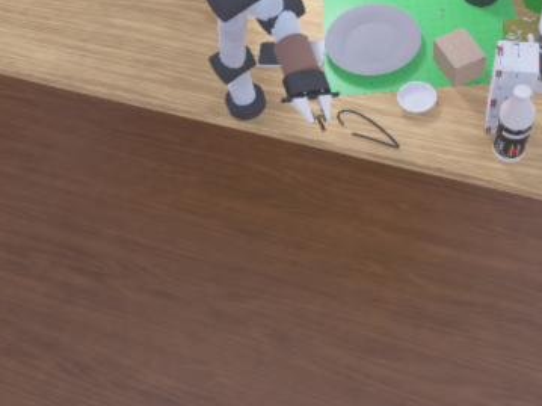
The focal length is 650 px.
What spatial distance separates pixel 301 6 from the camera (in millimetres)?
1132

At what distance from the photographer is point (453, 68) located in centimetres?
131.6

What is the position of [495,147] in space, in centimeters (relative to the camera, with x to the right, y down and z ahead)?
(44.5, -11.0, 124.4)

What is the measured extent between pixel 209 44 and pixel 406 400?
44.98 inches

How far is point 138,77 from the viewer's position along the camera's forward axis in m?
1.534

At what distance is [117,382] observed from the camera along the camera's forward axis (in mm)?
2067

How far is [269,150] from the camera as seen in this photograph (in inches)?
94.06

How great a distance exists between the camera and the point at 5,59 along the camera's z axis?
1.639m

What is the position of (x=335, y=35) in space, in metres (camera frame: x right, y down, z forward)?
(0.151, -0.390, 1.476)

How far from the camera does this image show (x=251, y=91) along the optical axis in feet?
4.505

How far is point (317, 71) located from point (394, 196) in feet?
3.840

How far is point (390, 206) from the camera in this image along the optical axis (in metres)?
2.188
